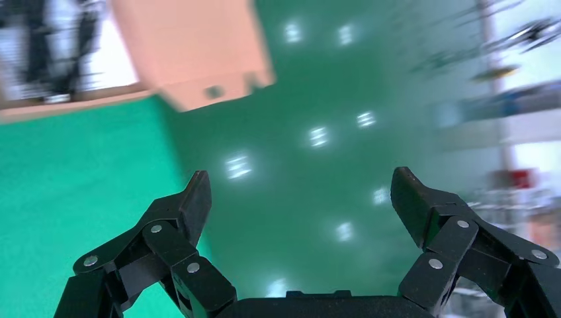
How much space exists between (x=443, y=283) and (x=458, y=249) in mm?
17

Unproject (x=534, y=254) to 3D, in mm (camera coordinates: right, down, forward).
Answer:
(77, 28, 87)

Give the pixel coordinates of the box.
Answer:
(192, 46)

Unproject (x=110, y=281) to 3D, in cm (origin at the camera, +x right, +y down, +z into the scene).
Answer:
(-5.1, 3.6, 8.6)

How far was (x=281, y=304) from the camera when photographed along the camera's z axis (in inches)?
2.66

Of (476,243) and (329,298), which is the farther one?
(476,243)

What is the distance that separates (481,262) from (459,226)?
0.044 feet

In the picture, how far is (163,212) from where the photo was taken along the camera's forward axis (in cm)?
11.0

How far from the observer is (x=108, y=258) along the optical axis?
0.291 feet

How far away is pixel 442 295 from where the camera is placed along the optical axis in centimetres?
7.1

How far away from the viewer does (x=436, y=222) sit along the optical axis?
4.25 inches

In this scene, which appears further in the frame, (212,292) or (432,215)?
(432,215)

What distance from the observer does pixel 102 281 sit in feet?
0.262

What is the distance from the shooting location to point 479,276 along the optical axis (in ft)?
0.320

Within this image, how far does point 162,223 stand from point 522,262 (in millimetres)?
115

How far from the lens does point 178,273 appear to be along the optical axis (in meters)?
0.080
